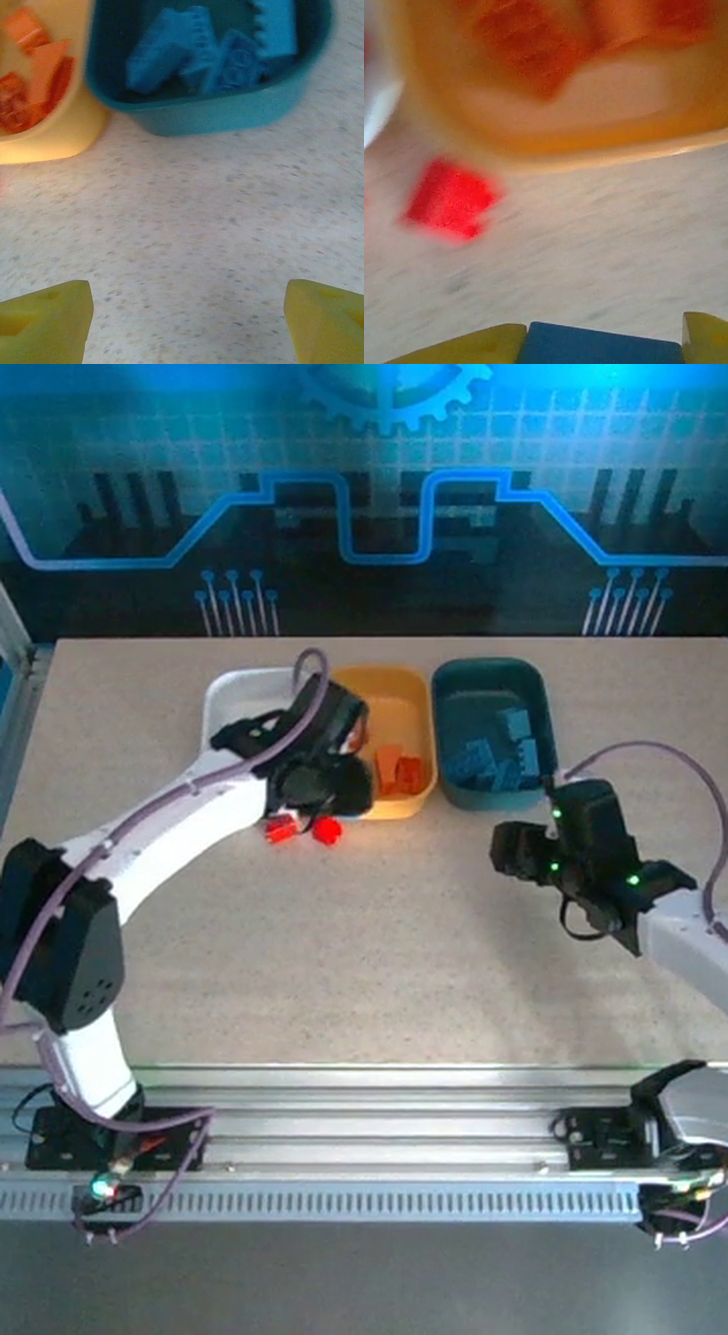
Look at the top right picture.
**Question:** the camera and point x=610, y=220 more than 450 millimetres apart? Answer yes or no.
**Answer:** no

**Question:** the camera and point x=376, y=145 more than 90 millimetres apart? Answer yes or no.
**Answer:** yes

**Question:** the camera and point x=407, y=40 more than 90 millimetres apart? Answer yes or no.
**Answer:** yes

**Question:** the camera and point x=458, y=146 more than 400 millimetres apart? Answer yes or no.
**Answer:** no

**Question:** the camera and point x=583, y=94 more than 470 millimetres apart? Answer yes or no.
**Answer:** no

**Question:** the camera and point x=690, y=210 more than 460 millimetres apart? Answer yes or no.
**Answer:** no

